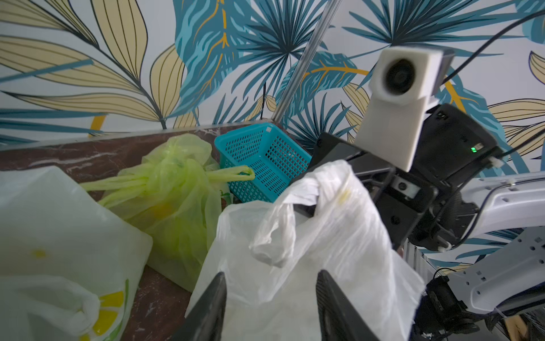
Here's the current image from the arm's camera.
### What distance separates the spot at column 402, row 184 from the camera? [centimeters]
15.0 cm.

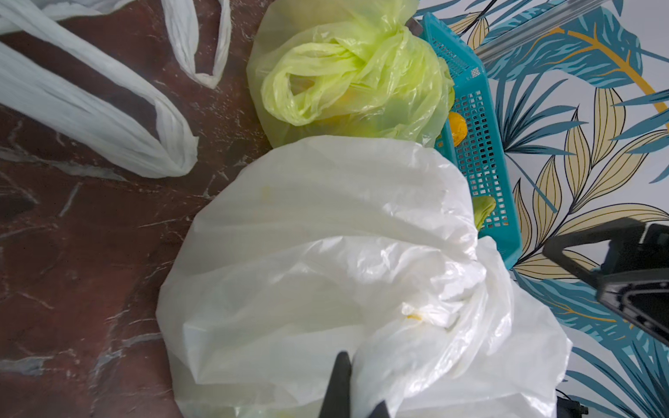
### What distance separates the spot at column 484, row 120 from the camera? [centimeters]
54.8 cm.

